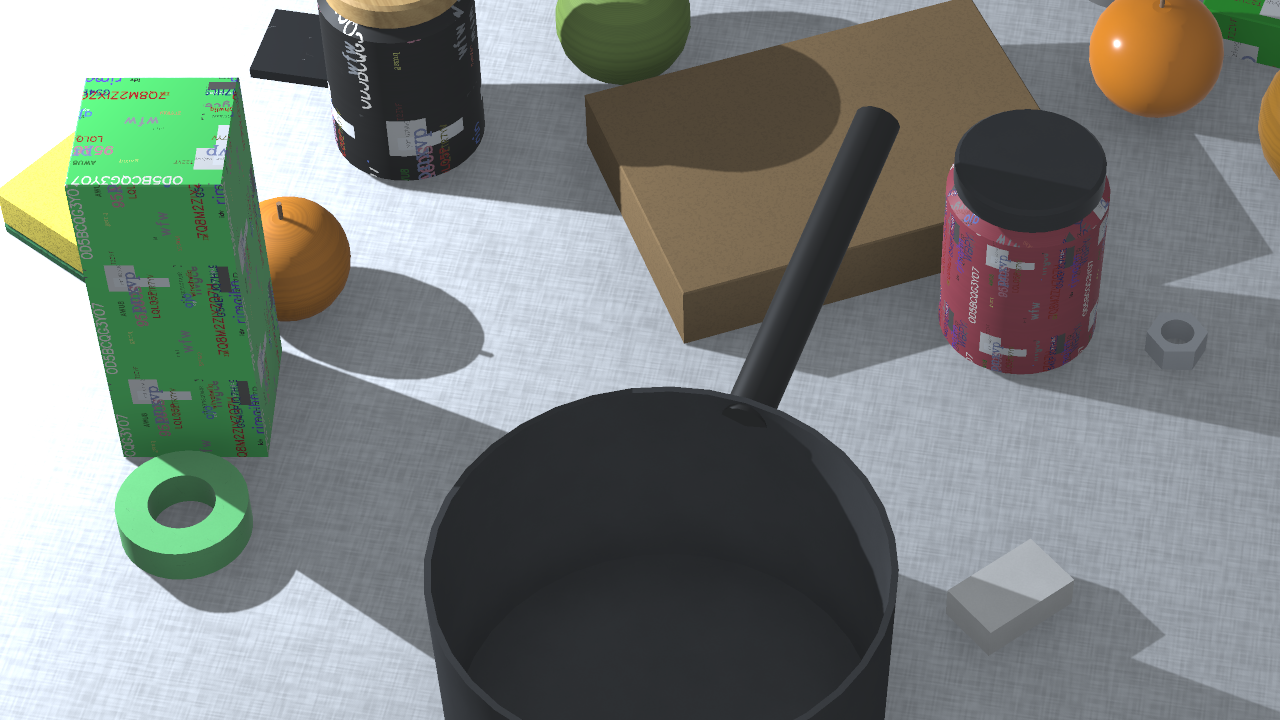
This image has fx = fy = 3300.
<question>The jar @ (1023, 241) — depth?
A) 153 cm B) 74 cm C) 36 cm</question>
<answer>A</answer>
<question>does the tile @ (291, 50) sit further than 90 cm away from the lens
A) Yes B) No</question>
<answer>A</answer>
<question>depth of the point at (545, 564)
A) 151 cm B) 90 cm</question>
<answer>A</answer>
<question>From where this photo was taken, how far away is the box @ (772, 145)?
A) 914 cm B) 518 cm C) 166 cm D) 294 cm</question>
<answer>C</answer>
<question>distance from camera to the point at (404, 485)?
A) 157 cm B) 332 cm</question>
<answer>A</answer>
<question>Depth reading at the point at (474, 22)?
A) 46 cm B) 317 cm C) 87 cm D) 166 cm</question>
<answer>D</answer>
<question>How far does the point at (972, 617) lie from the point of view of this shot?
A) 149 cm B) 309 cm C) 103 cm D) 215 cm</question>
<answer>A</answer>
<question>What is the depth value of the point at (788, 365)?
A) 80 cm B) 146 cm C) 24 cm D) 43 cm</question>
<answer>B</answer>
